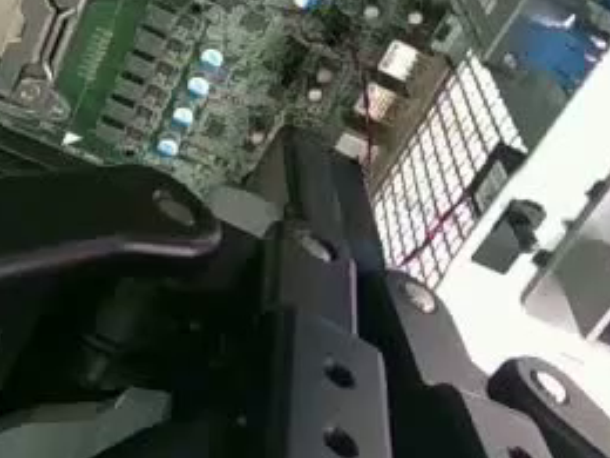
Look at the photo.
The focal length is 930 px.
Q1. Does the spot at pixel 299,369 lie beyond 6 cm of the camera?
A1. yes

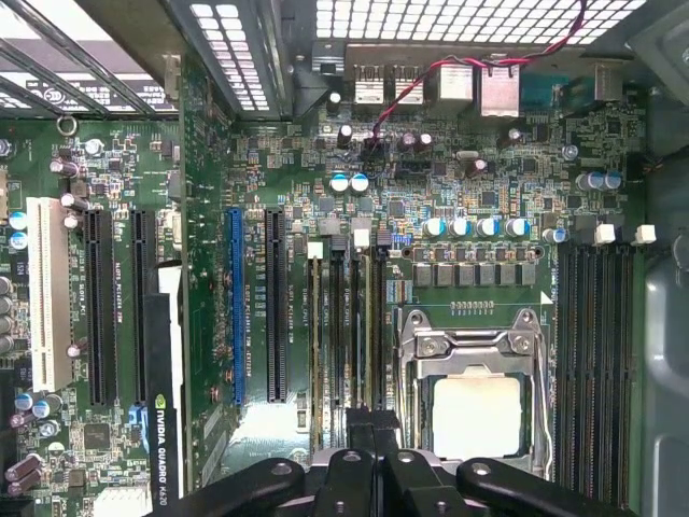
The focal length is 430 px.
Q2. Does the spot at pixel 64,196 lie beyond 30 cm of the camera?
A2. no

